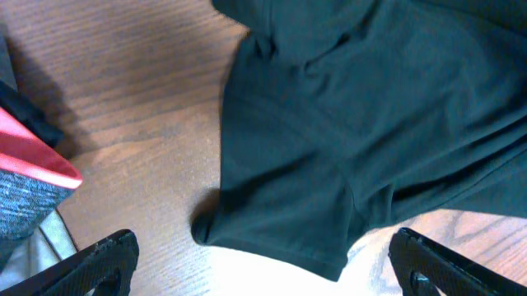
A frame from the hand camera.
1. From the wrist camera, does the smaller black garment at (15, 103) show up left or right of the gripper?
left
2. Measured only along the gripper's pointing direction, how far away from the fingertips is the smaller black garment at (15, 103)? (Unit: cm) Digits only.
10.1
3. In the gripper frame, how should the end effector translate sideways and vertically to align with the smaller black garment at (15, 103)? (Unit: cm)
left 16.6; up 2.1
